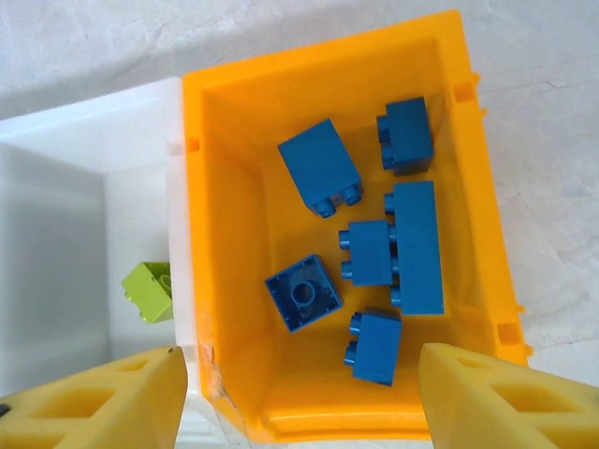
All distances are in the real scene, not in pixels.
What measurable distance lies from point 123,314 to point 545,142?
0.278m

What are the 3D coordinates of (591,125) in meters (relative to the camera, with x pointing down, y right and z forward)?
(-0.053, 0.158, 0.194)

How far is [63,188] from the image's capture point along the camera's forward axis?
0.723 ft

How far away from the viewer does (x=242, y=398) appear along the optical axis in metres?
0.163

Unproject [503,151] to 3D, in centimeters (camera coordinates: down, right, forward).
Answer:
(-4.2, 11.6, 20.3)

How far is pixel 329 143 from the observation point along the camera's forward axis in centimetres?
19.2

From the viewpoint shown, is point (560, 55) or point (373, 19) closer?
point (560, 55)

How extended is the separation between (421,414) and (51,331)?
0.195 metres

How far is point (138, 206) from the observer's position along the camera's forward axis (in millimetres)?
254

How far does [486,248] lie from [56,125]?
0.678 feet

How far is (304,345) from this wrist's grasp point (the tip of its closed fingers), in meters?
0.126

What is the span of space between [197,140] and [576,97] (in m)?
0.201

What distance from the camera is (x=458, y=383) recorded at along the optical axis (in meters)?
0.072

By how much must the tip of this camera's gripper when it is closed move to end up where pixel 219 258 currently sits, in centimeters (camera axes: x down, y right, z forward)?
(-2.1, -3.5, 6.8)

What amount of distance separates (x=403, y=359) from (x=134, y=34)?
0.958ft

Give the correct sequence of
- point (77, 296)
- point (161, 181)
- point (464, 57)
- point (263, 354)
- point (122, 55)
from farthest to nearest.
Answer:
point (122, 55)
point (161, 181)
point (77, 296)
point (263, 354)
point (464, 57)

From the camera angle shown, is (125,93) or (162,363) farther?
(125,93)

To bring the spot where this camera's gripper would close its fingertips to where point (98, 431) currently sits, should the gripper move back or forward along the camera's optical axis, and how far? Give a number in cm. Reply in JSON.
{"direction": "back", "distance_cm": 3.7}

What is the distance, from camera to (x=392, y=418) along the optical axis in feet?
0.533

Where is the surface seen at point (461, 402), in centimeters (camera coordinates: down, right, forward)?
(3.4, 3.2, 7.1)

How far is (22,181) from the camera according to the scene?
0.195m

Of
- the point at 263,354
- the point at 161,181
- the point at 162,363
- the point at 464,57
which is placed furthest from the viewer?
the point at 161,181

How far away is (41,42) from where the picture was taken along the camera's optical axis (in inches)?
11.66

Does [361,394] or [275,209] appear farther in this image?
[275,209]

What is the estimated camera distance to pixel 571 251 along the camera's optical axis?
19.0 cm

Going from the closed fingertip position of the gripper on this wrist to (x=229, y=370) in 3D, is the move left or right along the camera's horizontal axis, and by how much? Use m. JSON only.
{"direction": "left", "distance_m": 0.029}

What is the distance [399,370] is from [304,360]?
0.174 ft
